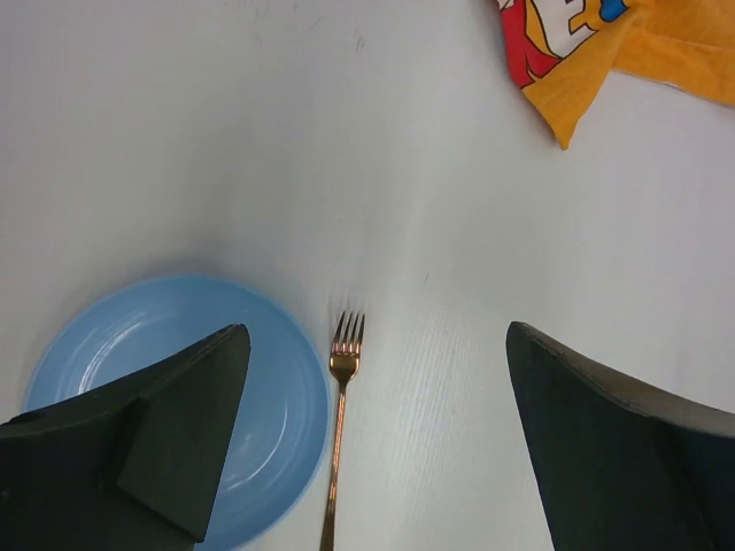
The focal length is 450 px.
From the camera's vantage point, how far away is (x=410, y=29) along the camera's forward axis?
0.372 m

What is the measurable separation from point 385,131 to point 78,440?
1.103 feet

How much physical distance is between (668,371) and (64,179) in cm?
54.0

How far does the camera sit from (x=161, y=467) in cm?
9.1

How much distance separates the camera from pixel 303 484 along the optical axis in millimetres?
330

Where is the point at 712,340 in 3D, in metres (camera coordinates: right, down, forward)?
(0.338, 0.064, 0.442)

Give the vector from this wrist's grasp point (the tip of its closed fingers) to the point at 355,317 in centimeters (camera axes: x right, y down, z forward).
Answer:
(-1.5, 1.4, 20.8)

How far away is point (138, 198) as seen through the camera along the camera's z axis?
1.057 feet

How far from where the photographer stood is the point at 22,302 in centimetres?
30.4

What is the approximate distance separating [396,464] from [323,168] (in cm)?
24.6

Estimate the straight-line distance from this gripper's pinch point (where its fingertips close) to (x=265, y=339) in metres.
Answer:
0.209

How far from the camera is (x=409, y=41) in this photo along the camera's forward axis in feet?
1.219

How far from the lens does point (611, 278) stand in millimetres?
414

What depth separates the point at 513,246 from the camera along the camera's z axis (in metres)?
0.391

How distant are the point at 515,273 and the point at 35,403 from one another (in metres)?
0.367

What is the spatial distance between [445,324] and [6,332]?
31.8cm

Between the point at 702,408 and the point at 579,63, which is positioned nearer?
the point at 702,408

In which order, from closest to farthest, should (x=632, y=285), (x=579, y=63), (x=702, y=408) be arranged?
(x=702, y=408)
(x=579, y=63)
(x=632, y=285)

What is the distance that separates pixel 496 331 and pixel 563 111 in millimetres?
199

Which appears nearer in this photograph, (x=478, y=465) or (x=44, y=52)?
(x=44, y=52)

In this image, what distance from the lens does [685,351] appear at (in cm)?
43.3

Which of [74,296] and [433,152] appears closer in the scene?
[74,296]

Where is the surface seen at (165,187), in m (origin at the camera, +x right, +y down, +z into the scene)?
(-0.152, -0.065, 0.327)

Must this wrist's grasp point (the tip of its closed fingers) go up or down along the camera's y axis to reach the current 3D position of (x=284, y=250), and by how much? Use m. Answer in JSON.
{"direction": "up", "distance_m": 0.039}

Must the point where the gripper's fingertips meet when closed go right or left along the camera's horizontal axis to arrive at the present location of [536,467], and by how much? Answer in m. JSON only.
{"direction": "right", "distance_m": 0.044}

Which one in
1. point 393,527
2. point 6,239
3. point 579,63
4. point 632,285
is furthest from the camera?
point 632,285

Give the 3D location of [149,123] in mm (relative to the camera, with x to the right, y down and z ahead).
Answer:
(-163, -112, 324)
